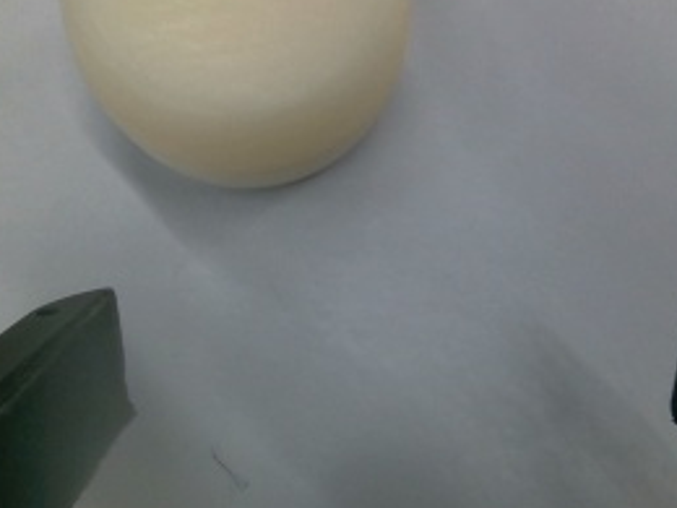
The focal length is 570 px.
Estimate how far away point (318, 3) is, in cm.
9.9
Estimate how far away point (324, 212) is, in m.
0.130
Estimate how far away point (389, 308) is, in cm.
12.6
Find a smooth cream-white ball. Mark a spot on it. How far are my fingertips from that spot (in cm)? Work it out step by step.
Where the fingertips would meet: pixel (390, 303), depth ≈ 11.2 cm
Smooth cream-white ball: pixel (240, 50), depth ≈ 9.6 cm
Ahead = object depth - fingertip depth = 9.6 - 11.2 = -1.6 cm
Right of the fingertips ≈ -2.7 cm
Down from the fingertips ≈ -4.4 cm
Straight-line distance = √(ahead² + right² + down²) = √((-1.6)² + (-2.7)² + (-4.4)²) = 5.4 cm
